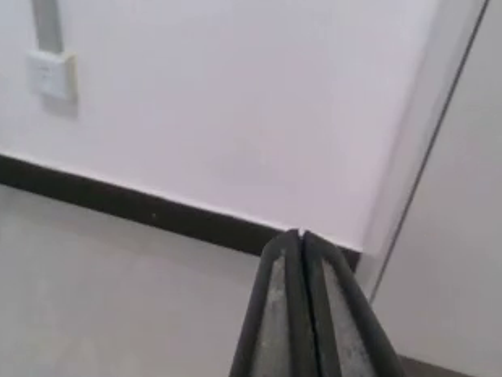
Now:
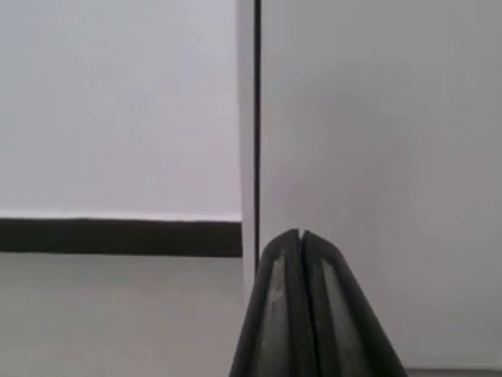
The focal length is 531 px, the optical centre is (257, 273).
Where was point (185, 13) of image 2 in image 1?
[368, 86]
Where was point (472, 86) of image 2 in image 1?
out of view
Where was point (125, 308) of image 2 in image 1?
[248, 291]
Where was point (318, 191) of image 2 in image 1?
[456, 217]
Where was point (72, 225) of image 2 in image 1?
[223, 218]
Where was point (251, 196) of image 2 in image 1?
[412, 210]
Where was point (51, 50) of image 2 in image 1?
[263, 89]
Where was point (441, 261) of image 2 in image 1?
out of view
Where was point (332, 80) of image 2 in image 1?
[490, 148]
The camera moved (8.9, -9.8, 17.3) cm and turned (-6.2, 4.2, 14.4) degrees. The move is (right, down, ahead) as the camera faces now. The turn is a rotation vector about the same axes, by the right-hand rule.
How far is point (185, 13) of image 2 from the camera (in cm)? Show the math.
Match in image 1: (368, 86)
Lens distortion: small
Corrected for the turn = (368, 86) rotated by (6.2, -4.2, -14.4) degrees = (274, 3)
Parallax in x = 274 − 185 = 89 px
Pixels from centre = 274 − 257 = 17 px
Depth = (focal length × move right − pixels from centre × move ahead) / parallax = (531 × 8.9 − 17 × 17.3) / 89 = (4725.9 − 294.1) / 89 = 4431.8 / 89 = 49.8 cm
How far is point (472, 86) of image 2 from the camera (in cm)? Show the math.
Match in image 1: out of view, so can't triangulate
Estimated depth ≈ 27.8 cm
